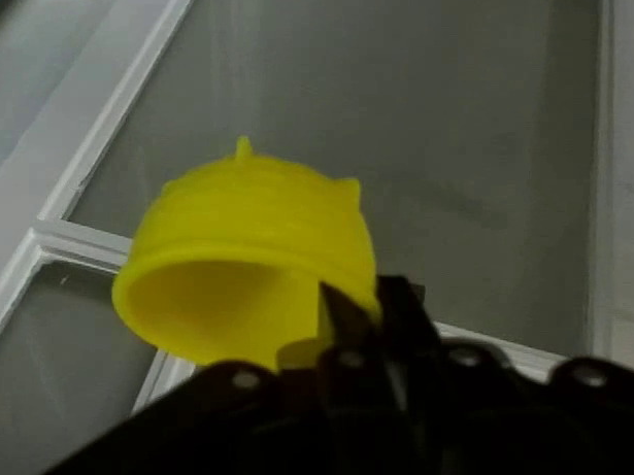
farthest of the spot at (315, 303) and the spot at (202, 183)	spot at (315, 303)
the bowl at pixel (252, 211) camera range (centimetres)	14.2
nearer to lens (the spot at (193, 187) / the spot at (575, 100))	spot at (193, 187)
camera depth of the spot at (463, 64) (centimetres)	76.2
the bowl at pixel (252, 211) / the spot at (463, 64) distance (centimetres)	65.9
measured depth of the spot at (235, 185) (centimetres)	14.8
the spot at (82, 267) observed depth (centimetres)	53.3
